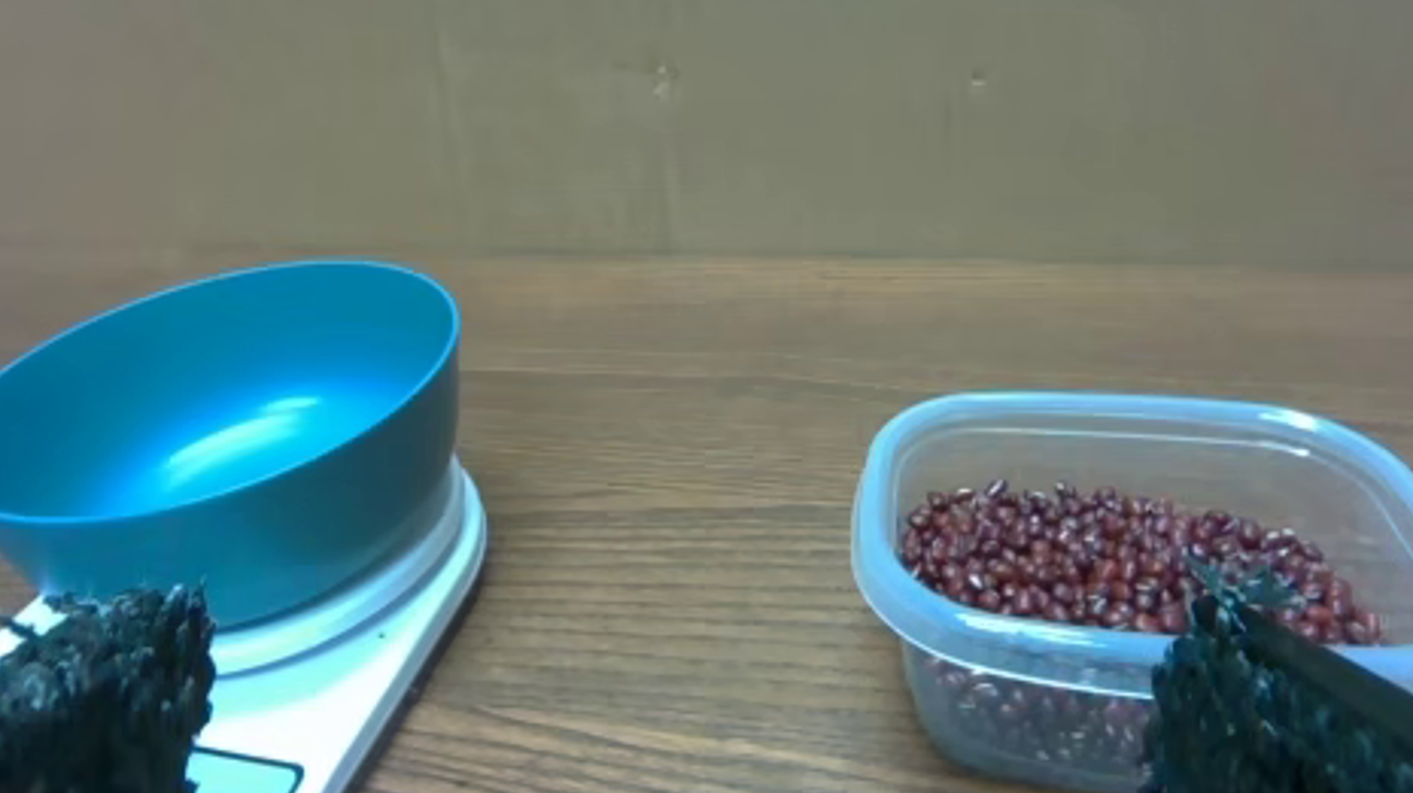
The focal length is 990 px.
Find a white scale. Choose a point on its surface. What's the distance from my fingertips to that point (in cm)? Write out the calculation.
Where the fingertips would meet: at (695, 643), depth: about 9.5 cm
White scale: at (323, 666), depth: about 31.5 cm
Ahead = object depth - fingertip depth = 31.5 - 9.5 = 22.0 cm
Right of the fingertips: about -12.0 cm
Down from the fingertips: about 8.9 cm
Straight-line distance = sqrt(ahead^2 + right^2 + down^2) = sqrt(22.0^2 + (-12.0)^2 + 8.9^2) = 26.6 cm
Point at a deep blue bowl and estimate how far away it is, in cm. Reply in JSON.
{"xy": [208, 442], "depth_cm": 40.2}
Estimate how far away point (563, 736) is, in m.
0.313
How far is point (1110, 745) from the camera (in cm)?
25.8
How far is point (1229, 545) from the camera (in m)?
0.308
